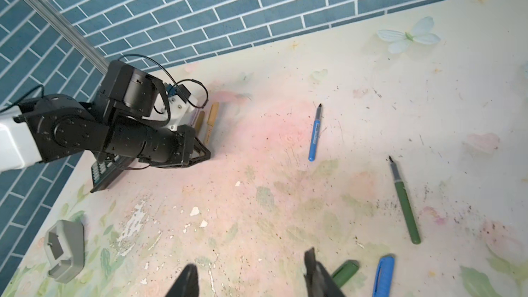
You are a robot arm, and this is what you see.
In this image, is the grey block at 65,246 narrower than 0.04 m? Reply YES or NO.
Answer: NO
